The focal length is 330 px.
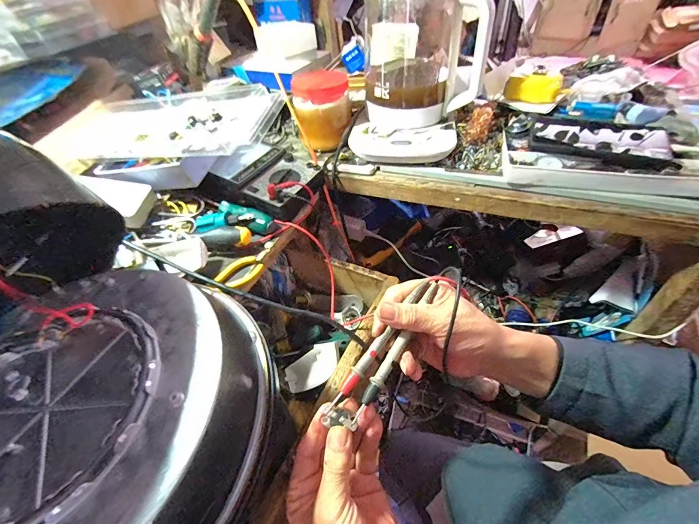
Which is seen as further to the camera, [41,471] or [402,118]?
[402,118]

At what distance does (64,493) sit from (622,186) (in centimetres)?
60.0

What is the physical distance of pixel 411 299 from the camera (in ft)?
1.03

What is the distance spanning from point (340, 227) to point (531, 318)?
0.45m

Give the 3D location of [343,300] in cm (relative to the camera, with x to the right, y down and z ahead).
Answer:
(-1.1, 6.5, 56.4)

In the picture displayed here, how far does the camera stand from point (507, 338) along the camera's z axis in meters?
0.31

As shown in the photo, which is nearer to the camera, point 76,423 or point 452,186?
point 76,423

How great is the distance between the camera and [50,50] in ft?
1.51

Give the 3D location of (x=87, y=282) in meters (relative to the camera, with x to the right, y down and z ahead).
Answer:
(-0.252, 0.020, 0.318)

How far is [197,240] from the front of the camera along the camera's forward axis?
16.70 inches

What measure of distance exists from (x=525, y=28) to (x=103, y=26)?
258.1cm

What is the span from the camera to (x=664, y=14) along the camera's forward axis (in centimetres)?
179.1

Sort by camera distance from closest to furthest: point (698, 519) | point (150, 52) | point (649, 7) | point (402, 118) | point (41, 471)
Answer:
point (698, 519) < point (41, 471) < point (402, 118) < point (150, 52) < point (649, 7)

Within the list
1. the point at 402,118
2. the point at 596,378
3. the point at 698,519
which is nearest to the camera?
the point at 698,519

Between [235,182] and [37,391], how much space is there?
32.3cm

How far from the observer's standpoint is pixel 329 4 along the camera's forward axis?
87.8 cm

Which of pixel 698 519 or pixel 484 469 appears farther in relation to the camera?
pixel 484 469

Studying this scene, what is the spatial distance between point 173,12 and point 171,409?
2.281 ft

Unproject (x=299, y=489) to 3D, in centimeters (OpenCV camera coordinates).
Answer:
(-4.2, 19.0, 27.5)

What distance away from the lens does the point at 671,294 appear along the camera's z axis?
469mm

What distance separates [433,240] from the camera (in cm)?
83.5

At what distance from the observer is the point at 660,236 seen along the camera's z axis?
0.41 metres

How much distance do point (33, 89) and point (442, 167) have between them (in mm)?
632
